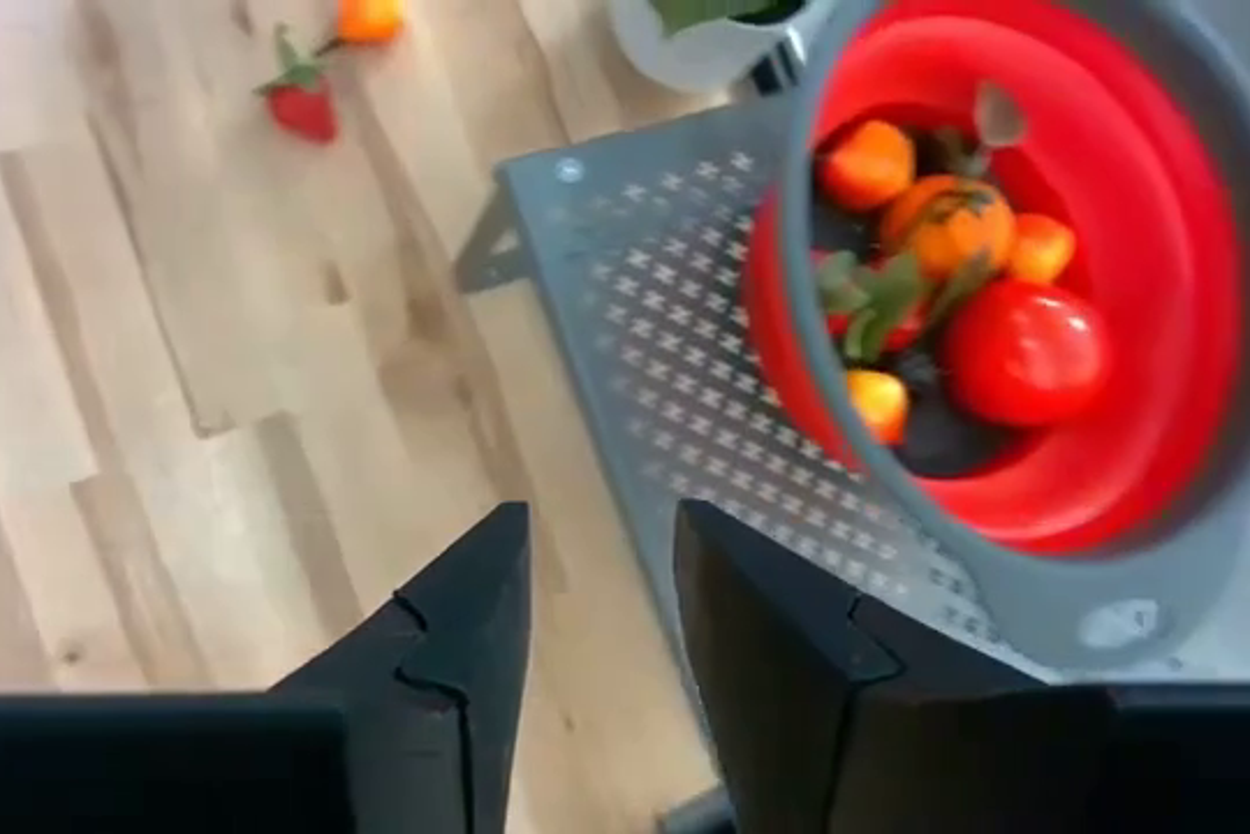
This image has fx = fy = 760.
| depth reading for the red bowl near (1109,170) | 0.276 metres |
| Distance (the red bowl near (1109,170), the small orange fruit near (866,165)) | 0.096 metres |
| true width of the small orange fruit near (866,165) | 0.034 metres |
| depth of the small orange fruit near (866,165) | 0.266 metres |
